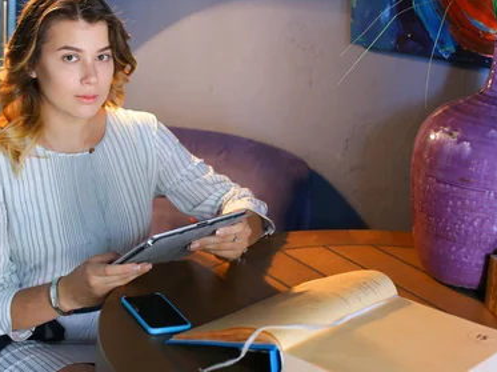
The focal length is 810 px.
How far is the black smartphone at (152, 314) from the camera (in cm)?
110.5
